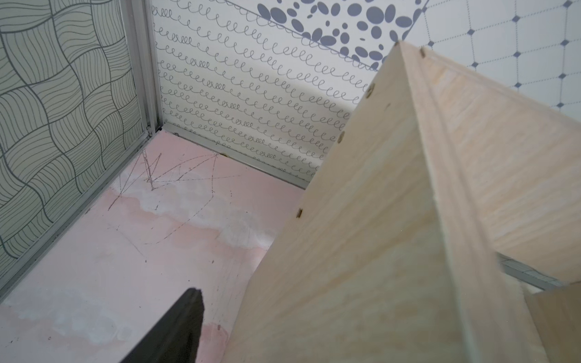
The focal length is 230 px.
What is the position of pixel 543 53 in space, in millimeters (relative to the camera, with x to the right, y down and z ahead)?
(311, -148, 289)

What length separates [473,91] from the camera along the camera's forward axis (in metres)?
0.11

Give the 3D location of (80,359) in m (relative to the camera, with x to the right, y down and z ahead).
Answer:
(-0.244, 0.193, 0.268)

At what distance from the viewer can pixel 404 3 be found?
0.940 feet

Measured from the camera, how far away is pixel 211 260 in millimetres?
370

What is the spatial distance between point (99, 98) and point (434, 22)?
1.652ft

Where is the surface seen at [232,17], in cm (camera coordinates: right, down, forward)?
(-9.0, -23.7, 34.1)

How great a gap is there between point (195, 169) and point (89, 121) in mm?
180

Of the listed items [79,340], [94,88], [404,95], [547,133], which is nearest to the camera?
[404,95]

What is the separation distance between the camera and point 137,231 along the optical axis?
0.36 metres

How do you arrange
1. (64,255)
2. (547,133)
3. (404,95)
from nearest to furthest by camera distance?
(404,95) < (547,133) < (64,255)

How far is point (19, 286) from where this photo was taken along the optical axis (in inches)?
11.06

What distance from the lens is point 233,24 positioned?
1.141ft

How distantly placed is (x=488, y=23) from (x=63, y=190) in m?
0.64

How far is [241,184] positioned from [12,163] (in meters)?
0.31

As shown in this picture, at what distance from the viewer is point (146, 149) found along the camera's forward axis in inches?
17.33

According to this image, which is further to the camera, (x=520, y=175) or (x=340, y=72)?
(x=340, y=72)

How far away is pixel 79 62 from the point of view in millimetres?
304

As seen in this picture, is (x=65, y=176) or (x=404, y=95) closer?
(x=404, y=95)

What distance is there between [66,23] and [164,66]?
6.23 inches

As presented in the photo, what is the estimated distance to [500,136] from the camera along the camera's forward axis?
0.12m

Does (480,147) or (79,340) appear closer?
(480,147)

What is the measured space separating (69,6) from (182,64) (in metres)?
0.16
